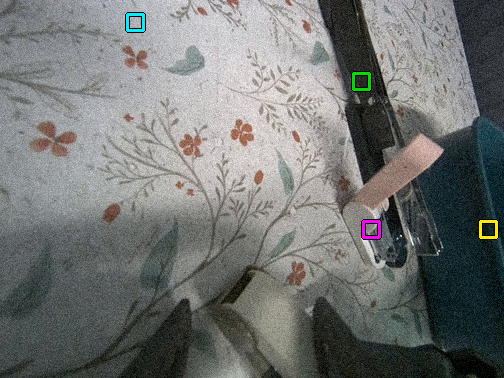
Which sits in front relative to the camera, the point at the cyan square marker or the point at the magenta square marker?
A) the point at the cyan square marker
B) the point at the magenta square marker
A
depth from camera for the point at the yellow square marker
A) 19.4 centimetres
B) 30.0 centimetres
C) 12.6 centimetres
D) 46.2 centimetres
A
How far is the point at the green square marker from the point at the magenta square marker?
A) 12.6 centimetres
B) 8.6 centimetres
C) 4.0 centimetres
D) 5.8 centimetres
A
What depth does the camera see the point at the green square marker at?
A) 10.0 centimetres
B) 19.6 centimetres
B
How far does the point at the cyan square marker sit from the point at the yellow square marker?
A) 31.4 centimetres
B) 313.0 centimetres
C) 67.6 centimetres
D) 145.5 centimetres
A
